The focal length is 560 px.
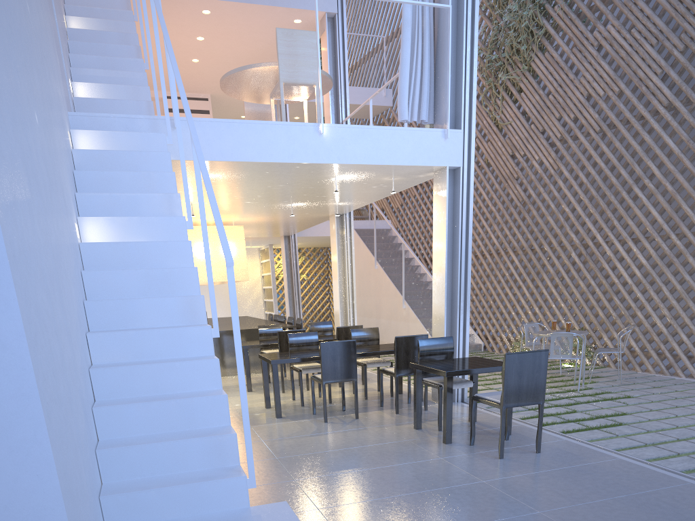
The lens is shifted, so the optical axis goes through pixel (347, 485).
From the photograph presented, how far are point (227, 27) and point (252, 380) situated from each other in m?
2.66

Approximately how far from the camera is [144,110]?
2.76 metres

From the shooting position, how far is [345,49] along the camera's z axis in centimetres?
418

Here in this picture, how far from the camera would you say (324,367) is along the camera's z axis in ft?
9.33

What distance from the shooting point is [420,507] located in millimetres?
1774

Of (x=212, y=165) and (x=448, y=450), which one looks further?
(x=212, y=165)

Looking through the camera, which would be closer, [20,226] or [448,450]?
[20,226]

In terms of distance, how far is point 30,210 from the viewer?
1.06 metres

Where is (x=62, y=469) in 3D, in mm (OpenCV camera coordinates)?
(-498, -27, 976)

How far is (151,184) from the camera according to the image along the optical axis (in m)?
2.16

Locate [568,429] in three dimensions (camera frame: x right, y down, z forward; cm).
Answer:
(103, -26, 260)

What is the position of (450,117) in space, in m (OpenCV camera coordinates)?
(0.52, -1.87, 2.85)

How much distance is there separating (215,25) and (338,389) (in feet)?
9.67

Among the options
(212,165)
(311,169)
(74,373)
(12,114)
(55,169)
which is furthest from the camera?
(311,169)

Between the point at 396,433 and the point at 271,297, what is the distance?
570 cm

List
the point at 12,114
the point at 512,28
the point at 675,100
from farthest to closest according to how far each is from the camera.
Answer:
the point at 512,28 > the point at 675,100 > the point at 12,114

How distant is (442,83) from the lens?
278 centimetres

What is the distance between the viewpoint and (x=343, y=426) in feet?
9.34

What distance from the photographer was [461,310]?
3114 mm

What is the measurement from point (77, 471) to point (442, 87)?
2.76 meters

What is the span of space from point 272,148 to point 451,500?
6.19ft

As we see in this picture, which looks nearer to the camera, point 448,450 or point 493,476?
point 493,476

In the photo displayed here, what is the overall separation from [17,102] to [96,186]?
110 cm
